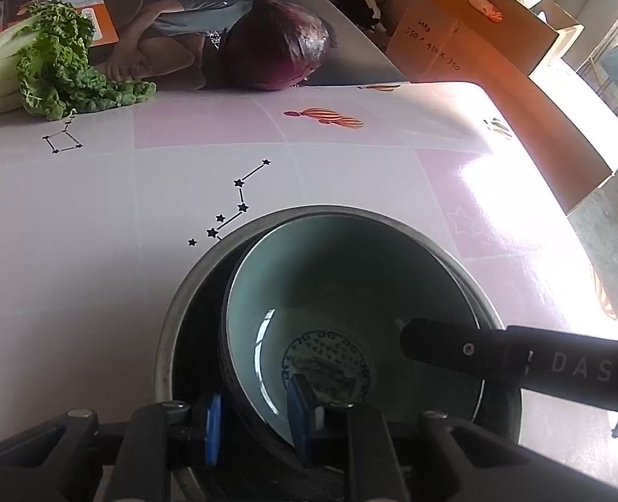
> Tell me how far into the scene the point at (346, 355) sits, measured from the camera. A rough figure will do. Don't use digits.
nineteen centimetres
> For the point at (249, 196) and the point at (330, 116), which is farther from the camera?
the point at (330, 116)
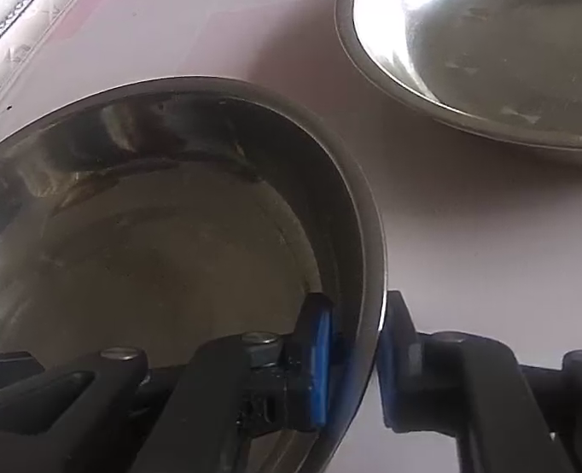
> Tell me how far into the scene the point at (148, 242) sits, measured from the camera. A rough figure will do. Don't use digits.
twenty centimetres
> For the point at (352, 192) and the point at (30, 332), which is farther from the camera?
the point at (30, 332)
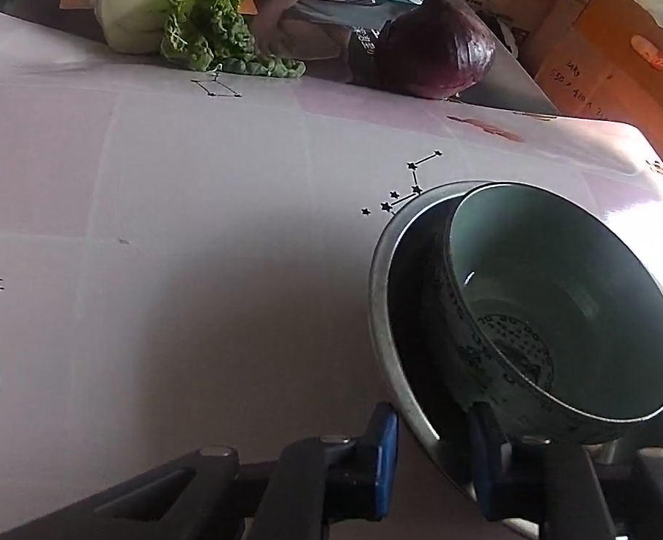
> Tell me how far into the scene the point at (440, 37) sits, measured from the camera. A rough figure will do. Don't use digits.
forty centimetres
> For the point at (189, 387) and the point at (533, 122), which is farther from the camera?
the point at (533, 122)
